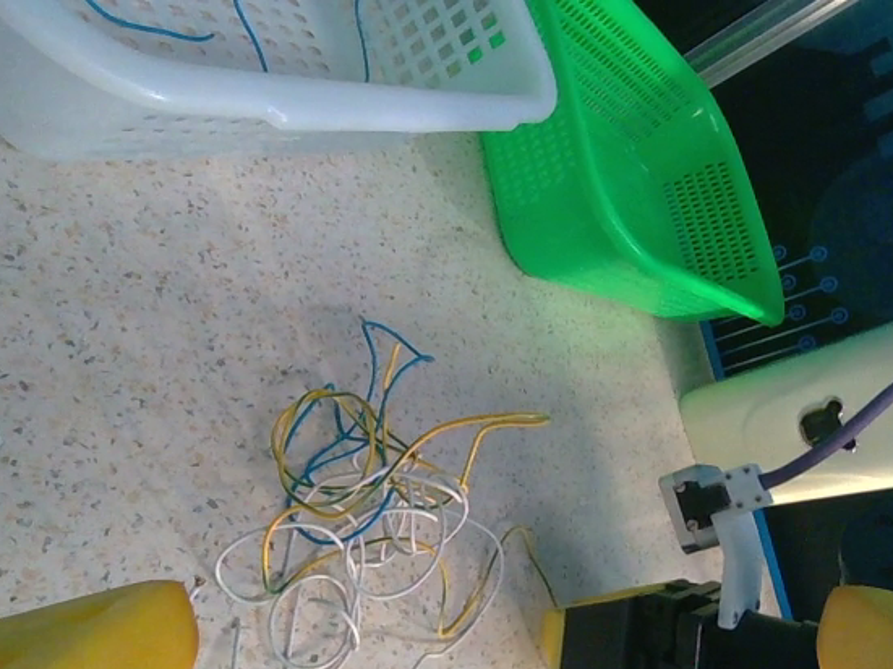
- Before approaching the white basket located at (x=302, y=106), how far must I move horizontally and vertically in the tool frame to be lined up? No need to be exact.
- You'd move 0.06 m to the left and 0.06 m up.
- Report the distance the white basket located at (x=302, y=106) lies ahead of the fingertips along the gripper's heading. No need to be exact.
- About 0.14 m along the axis.
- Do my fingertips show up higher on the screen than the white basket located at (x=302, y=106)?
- No.
